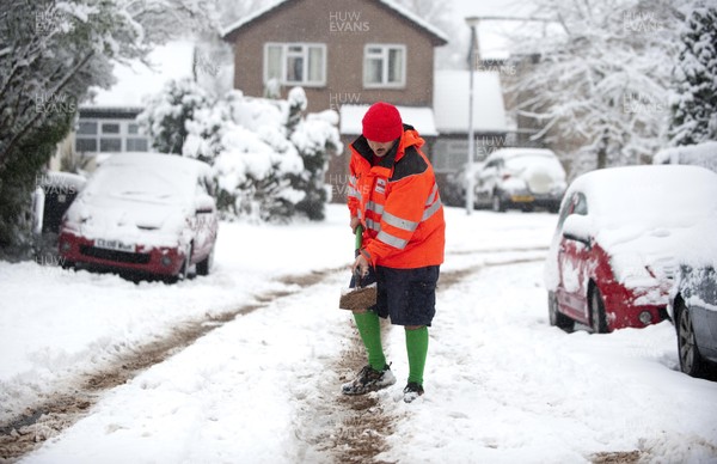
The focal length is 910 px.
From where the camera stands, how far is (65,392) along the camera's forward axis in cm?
601

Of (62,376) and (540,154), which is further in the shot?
(540,154)

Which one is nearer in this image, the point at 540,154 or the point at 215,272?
the point at 215,272

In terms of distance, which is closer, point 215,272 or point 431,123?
point 215,272

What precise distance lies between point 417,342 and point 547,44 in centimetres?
3129

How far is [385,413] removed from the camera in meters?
5.60

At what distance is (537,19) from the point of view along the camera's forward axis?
35.7 m

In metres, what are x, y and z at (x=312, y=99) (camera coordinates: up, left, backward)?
(5.23, 1.82, -35.94)

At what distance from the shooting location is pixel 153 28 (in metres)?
15.5

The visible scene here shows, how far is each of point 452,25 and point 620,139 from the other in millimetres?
41860

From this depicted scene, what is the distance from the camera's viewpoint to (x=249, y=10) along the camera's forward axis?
63688 millimetres

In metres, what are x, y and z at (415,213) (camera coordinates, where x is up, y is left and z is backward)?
(0.12, -0.35, -5.66)

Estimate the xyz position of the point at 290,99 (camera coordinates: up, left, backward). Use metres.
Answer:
(3.44, 1.76, -23.62)

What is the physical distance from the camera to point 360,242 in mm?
6141

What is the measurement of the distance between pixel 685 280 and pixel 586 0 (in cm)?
3014

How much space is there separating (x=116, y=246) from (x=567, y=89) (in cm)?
2737

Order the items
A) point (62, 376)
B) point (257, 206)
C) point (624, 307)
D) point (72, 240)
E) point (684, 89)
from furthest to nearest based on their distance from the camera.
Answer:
point (257, 206) → point (684, 89) → point (72, 240) → point (624, 307) → point (62, 376)

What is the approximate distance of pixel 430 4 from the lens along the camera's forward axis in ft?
229

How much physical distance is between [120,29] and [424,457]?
10.2 meters

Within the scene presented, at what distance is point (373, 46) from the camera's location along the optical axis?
35438mm

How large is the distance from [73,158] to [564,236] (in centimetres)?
1960

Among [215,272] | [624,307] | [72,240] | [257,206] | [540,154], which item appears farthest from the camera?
[540,154]

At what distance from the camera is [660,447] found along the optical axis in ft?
15.4
